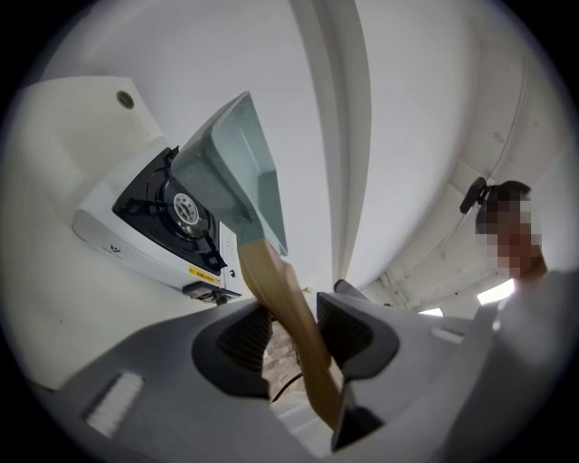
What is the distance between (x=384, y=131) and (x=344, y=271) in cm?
181.5

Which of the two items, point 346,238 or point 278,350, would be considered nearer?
point 346,238

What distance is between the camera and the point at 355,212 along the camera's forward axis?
3.012 feet

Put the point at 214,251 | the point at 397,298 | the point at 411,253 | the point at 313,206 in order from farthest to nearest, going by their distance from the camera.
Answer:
the point at 397,298
the point at 411,253
the point at 313,206
the point at 214,251

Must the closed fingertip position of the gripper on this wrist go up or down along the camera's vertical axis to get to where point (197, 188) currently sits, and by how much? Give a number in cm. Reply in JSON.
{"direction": "up", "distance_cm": 7.9}

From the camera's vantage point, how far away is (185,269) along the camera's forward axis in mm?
165

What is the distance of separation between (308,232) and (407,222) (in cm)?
129.5

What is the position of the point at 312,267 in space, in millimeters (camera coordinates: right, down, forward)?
(274, 443, 1603)

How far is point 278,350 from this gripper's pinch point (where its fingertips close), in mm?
2499

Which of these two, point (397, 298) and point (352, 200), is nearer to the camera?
point (352, 200)

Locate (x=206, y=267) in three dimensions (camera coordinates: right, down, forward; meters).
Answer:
(-0.146, 0.065, 0.214)

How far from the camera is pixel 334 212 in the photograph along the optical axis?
39.74 inches

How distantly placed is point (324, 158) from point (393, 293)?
433.7 centimetres

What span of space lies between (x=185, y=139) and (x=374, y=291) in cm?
513.4

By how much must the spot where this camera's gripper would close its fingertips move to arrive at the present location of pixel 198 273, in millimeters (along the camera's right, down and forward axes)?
(-153, 15, 78)

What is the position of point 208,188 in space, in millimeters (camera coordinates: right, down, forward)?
(-48, -25, 72)

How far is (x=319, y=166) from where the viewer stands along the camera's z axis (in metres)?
0.686

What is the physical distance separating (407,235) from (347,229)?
1.459 meters

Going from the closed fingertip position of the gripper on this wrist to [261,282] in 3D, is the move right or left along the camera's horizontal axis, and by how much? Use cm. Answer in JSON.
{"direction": "left", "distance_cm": 2.5}

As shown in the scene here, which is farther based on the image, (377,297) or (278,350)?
(377,297)

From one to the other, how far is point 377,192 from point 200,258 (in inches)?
36.11

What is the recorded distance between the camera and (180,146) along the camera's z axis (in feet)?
1.295

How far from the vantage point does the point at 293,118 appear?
47.2 cm

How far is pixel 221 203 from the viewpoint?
79 millimetres

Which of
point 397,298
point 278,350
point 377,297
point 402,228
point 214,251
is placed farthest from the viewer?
point 377,297

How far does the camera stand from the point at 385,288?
3536 millimetres

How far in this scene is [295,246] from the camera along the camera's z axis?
3.783ft
